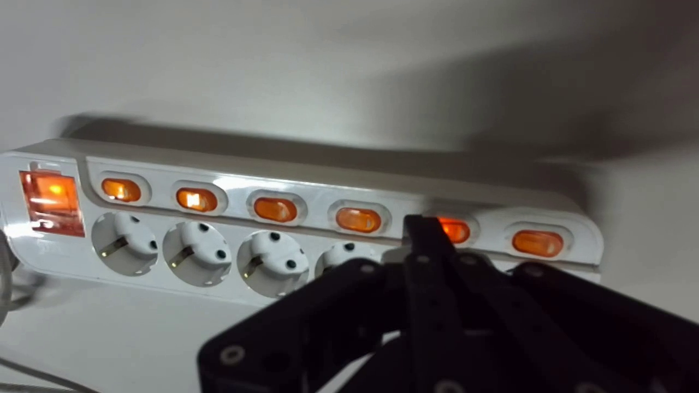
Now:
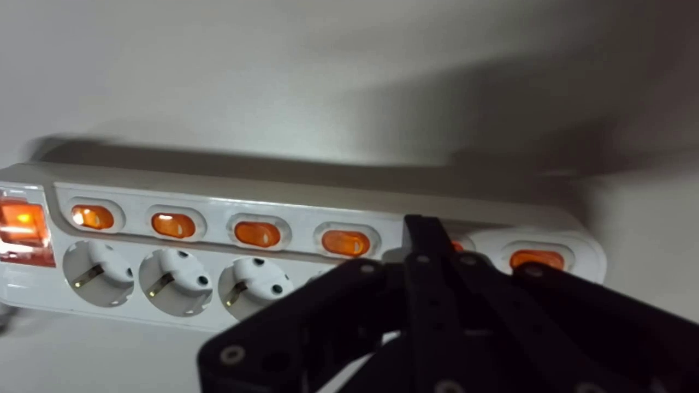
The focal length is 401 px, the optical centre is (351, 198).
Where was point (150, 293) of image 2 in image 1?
[173, 264]
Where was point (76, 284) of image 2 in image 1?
[103, 253]
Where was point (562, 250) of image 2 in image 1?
[561, 231]
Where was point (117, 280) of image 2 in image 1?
[139, 252]
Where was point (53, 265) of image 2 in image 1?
[82, 235]
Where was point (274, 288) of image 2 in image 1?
[288, 263]
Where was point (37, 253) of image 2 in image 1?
[67, 223]
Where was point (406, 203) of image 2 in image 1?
[416, 184]
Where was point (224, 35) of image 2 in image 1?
[249, 21]
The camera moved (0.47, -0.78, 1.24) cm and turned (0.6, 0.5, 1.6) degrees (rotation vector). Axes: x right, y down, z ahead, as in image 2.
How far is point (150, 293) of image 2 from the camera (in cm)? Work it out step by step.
Same point in image 1: (173, 264)
Lens distortion: small
Without the rotation = (173, 264) rotated by (-0.6, -0.5, -1.6) degrees = (170, 274)
Shift in x = 170 − 150 = 20 px
Pixels from centre = 170 − 351 = -181 px
Depth = (focal length × move right − pixels from centre × move ahead) / shift = (401 × 0.47 − (-181) × 1.24) / 20 = (188.47 − (-224.44)) / 20 = 412.91 / 20 = 20.6 cm
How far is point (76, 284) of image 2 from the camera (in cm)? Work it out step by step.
Same point in image 1: (103, 253)
Lens distortion: small
Without the rotation = (103, 253) rotated by (-0.6, -0.5, -1.6) degrees = (99, 265)
Shift in x = 99 − 76 = 23 px
Pixels from centre = 99 − 351 = -252 px
Depth = (focal length × move right − pixels from centre × move ahead) / shift = (401 × 0.47 − (-252) × 1.24) / 23 = (188.47 − (-312.48)) / 23 = 500.95 / 23 = 21.8 cm
